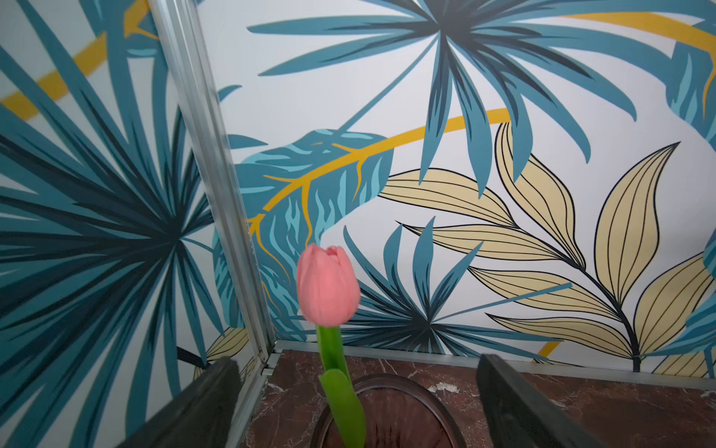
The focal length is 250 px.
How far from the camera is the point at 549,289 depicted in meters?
0.393

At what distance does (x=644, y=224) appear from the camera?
339mm

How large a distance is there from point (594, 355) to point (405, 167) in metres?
0.454

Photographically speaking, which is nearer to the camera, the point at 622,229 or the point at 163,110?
the point at 163,110

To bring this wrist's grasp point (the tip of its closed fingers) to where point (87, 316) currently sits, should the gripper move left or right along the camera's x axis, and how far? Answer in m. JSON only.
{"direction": "left", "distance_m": 0.238}

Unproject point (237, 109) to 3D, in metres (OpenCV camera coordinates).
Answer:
(-0.161, -0.143, 0.337)

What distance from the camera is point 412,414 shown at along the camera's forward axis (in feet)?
0.581

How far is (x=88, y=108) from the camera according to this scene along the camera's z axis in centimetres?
21.7

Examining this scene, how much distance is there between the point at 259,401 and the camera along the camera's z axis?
39.8 cm

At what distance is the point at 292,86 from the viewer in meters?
0.318

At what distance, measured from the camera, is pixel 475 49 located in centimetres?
28.3

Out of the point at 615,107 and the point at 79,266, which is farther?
the point at 615,107

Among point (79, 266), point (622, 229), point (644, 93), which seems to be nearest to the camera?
point (79, 266)

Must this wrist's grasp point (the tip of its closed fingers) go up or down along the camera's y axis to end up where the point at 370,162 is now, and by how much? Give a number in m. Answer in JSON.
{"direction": "up", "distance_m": 0.127}

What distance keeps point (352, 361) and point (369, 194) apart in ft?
0.924

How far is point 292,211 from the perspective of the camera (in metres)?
0.391

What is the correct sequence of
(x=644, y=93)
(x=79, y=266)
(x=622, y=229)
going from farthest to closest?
1. (x=622, y=229)
2. (x=644, y=93)
3. (x=79, y=266)

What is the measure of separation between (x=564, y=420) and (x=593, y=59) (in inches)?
14.40

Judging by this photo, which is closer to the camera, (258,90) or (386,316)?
(258,90)

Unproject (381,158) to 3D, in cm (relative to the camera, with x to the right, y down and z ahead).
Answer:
(3.3, -8.2, 34.3)

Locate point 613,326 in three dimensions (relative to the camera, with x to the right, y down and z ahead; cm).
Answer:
(41.6, 15.8, 40.6)

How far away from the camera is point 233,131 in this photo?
0.350m

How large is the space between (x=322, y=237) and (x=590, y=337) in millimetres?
474

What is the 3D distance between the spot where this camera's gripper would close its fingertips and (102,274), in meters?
0.272

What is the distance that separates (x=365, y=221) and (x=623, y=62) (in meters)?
0.340

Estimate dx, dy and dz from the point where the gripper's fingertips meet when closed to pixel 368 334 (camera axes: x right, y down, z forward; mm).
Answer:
(20, 148, 380)

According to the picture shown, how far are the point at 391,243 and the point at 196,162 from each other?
0.297 m
